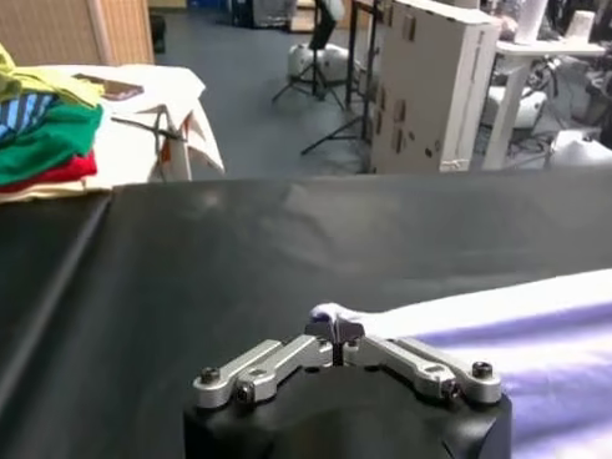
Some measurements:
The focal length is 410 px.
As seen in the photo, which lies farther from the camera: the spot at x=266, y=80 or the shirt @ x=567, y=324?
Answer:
spot at x=266, y=80
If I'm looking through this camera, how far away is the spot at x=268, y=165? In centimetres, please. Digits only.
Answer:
231.9
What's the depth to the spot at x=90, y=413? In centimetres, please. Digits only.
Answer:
27.5
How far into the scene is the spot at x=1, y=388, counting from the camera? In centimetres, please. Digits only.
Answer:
29.0
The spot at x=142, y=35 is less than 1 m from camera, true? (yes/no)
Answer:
no
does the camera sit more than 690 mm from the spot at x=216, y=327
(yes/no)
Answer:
no
